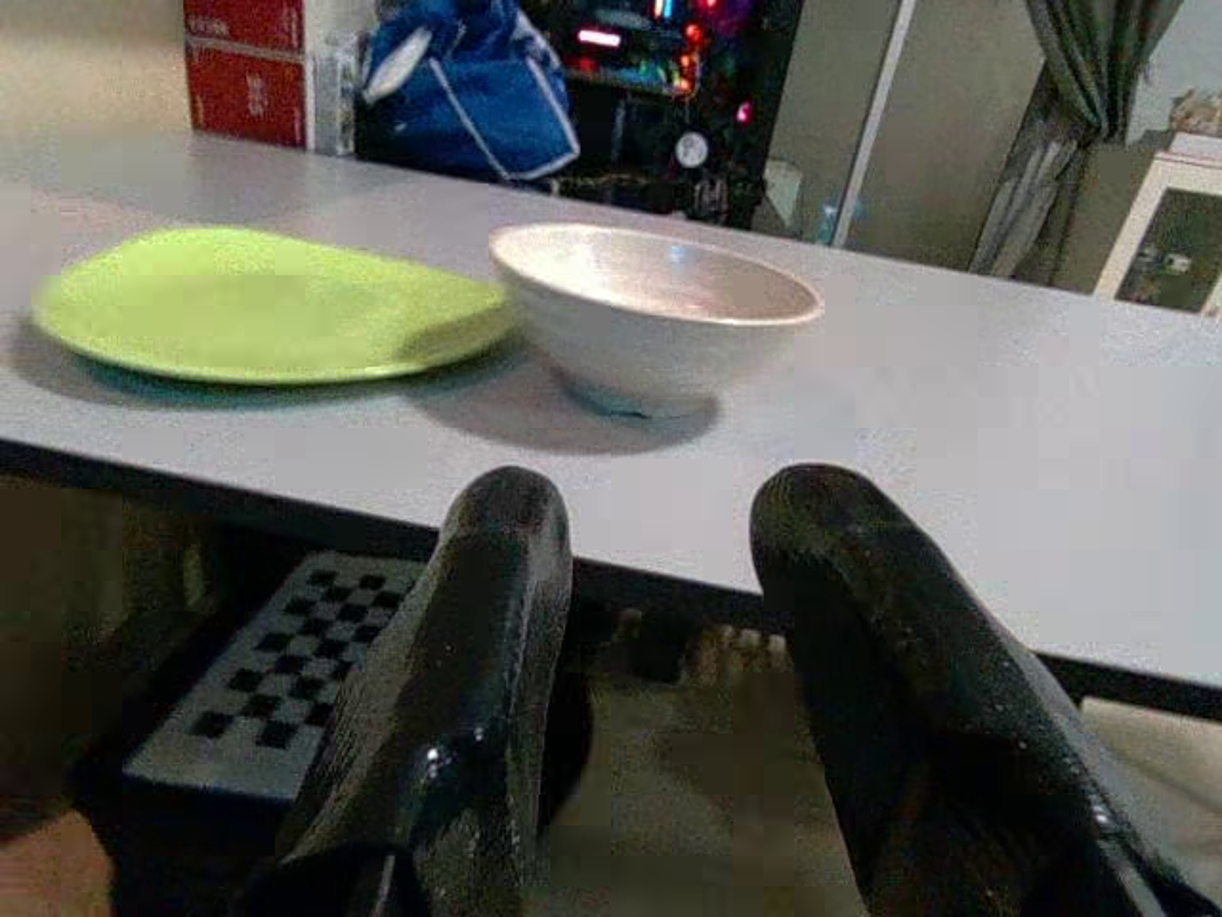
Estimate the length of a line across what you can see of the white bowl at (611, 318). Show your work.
Physical size ~ 12.0 cm
Opposite edges: (512, 302), (781, 347)
Size in the image = sqrt((781 - 512)**2 + (347 - 302)**2) = 273 px
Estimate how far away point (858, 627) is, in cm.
7.2
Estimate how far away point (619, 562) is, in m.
0.260
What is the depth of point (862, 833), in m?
0.074
